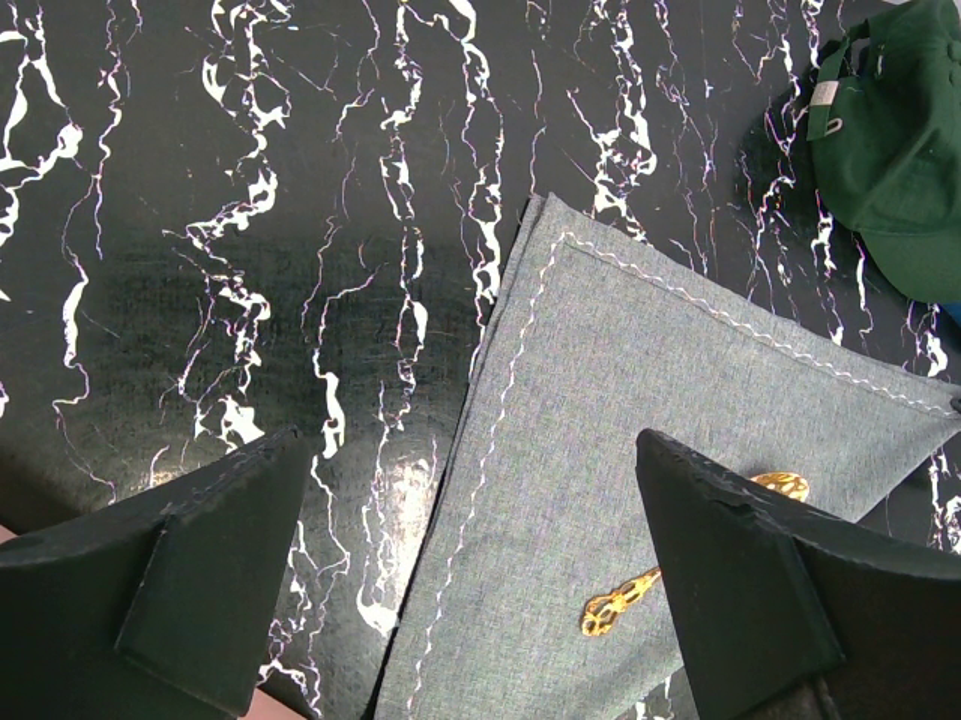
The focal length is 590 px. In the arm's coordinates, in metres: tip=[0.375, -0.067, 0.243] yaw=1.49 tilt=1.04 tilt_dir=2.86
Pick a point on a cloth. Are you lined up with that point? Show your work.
Cloth: pixel (611, 344)
Going straight down, the gripper lands at: (356, 445)
Offset right in the picture ≈ 0.182 m
Offset up in the picture ≈ 0.075 m
Picture right, in the arm's axes = (cos(yaw), sin(yaw)) = (cos(1.49), sin(1.49)) = (0.081, 0.997)
Picture up, in the arm's axes = (-sin(yaw), cos(yaw)) = (-0.997, 0.081)
Move = offset right * picture right + offset up * picture up = 0.182 * (0.081, 0.997) + 0.075 * (-0.997, 0.081) = (-0.060, 0.188) m
New position = tip + move = (0.375, -0.067) + (-0.060, 0.188) = (0.315, 0.121) m
Length of the move = sqrt((-0.060)^2 + 0.188^2) = 0.197 m
Lined up (within 0.02 m)? 0.197 >= 0.02, so no
